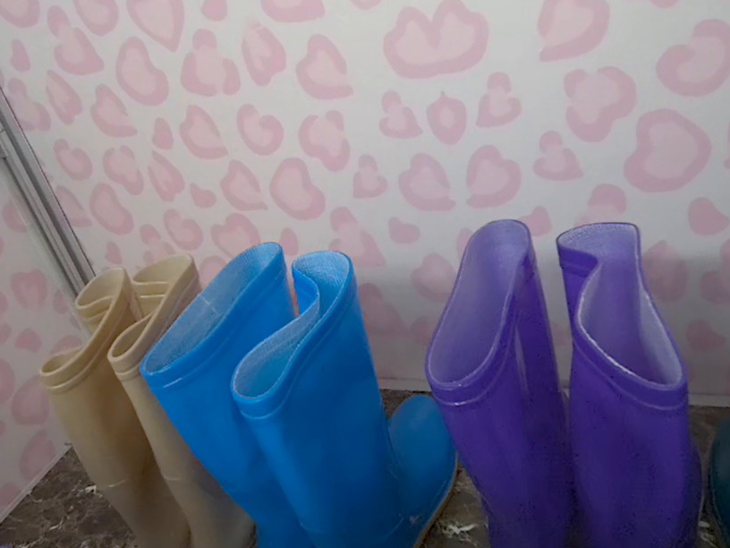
Q: What margin of depth does point column 53, row 334 have over point column 219, row 411, in centimetres?
A: 46.2 centimeters
Q: What margin of depth does point column 38, row 351 have over point column 659, row 531, in centimetres?
A: 52.6 centimeters
Q: What margin of depth does point column 24, row 167 have over point column 502, row 508, in centimetres?
A: 44.1 centimeters
Q: Tell me the distance from the viewpoint to point column 606, row 409. Report lengths in centimetres.
A: 31.8 centimeters
